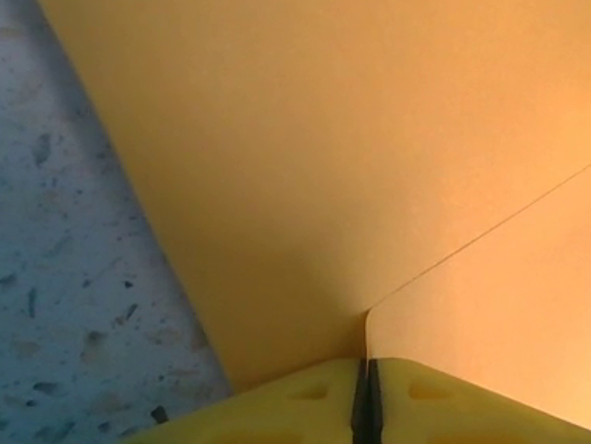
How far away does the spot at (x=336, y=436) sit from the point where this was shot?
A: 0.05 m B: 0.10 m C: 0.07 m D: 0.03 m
C
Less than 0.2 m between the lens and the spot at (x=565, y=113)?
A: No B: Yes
B
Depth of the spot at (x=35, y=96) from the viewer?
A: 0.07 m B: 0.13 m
A
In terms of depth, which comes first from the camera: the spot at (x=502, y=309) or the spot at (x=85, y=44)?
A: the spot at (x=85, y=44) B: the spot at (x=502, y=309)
A
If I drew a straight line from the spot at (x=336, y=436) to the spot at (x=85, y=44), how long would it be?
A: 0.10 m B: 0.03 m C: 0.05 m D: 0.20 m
C
